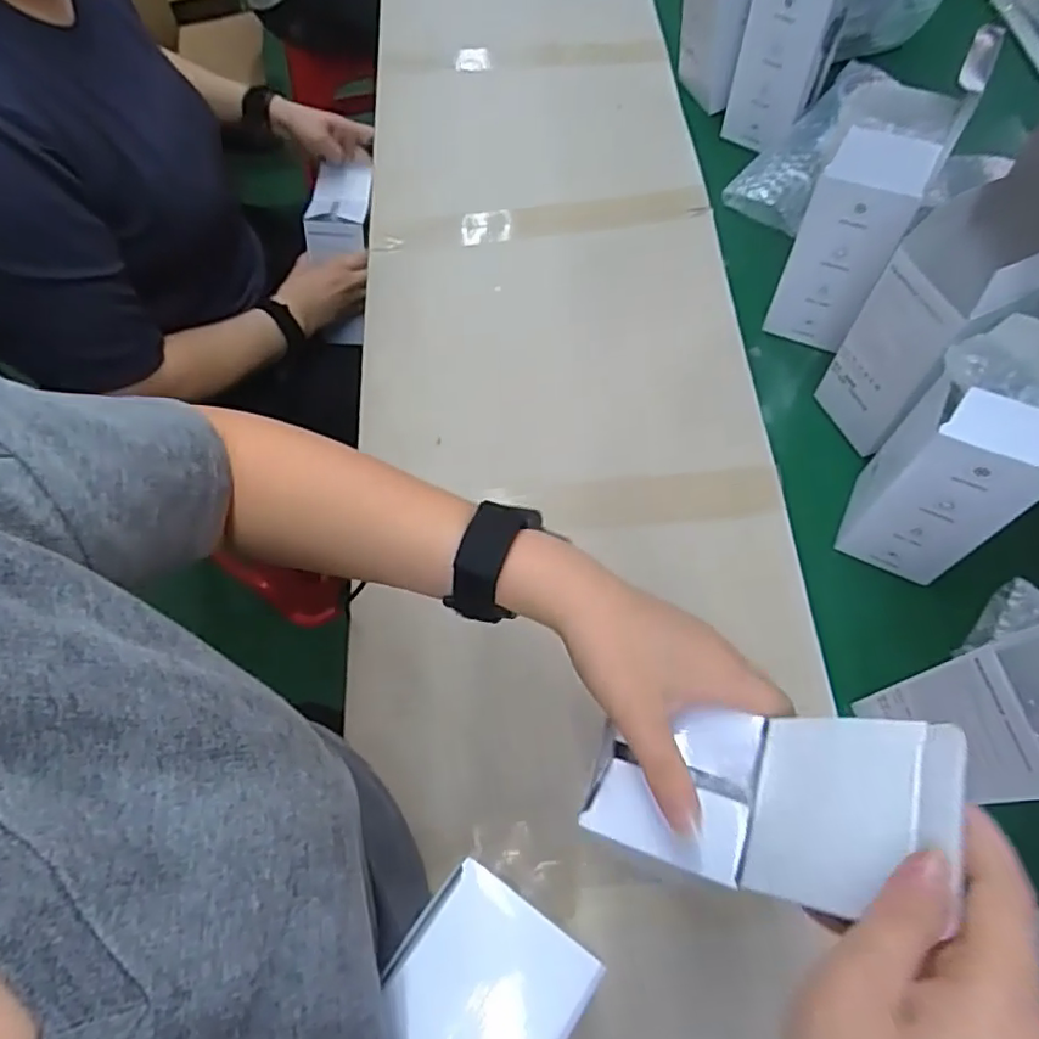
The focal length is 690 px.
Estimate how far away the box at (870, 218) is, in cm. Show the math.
Edges: (920, 90), (783, 338)
Real span ≈ 22.3 cm
Apparent span = sqrt((920 - 783)^2 + (338 - 90)^2) = 283 px
Distance = focal length * real span / apparent span = 690 * 22.3 / 283 = 54.4 cm
